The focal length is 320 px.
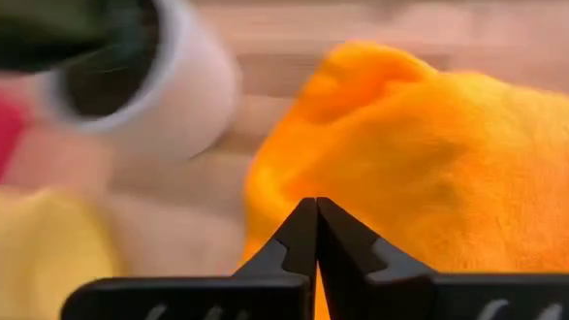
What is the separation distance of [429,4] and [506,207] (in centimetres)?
14.1

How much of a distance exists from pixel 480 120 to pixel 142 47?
0.574 feet

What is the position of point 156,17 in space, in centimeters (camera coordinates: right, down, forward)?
(-6.6, -7.3, 16.1)

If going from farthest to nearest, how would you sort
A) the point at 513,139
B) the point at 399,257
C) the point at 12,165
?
the point at 12,165, the point at 513,139, the point at 399,257

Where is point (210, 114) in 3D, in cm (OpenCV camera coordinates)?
(-4.7, -2.9, 20.0)

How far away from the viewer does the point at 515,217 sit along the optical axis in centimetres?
15.0

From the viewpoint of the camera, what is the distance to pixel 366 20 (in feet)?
0.714

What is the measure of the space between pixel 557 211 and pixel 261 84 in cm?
18.5

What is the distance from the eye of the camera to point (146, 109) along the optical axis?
160 mm

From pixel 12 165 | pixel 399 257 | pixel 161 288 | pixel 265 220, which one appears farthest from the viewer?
pixel 12 165

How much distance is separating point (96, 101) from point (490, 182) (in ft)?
0.690

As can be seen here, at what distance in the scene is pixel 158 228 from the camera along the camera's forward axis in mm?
223

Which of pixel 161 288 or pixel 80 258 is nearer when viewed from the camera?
pixel 161 288

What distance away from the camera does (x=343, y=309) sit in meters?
0.073

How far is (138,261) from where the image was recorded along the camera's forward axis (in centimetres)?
22.2

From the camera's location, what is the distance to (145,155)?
0.787ft

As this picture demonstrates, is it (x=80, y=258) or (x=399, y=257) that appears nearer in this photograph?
(x=399, y=257)

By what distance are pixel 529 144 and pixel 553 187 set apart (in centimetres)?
2.3

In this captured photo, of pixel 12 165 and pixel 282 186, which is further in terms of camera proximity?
pixel 12 165

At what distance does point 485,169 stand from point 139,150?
199 mm

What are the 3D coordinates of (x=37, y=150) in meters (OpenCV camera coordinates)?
(-0.212, -0.008, 0.270)

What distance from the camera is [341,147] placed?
18.1 centimetres

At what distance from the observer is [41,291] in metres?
0.200
